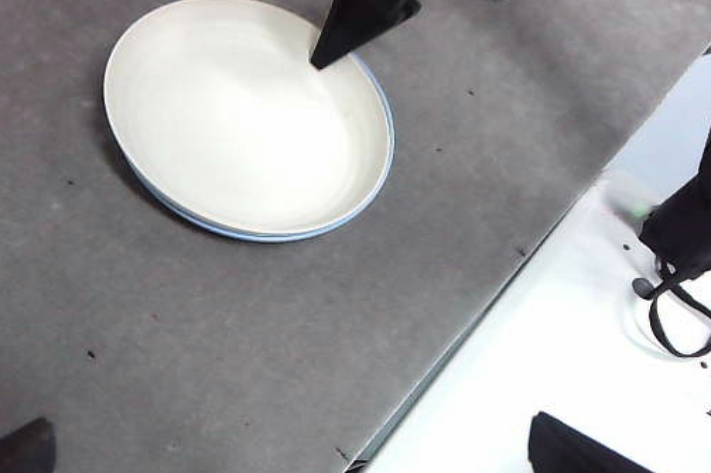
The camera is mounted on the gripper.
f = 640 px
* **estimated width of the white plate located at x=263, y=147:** 206mm.
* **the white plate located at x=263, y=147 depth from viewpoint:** 469mm.
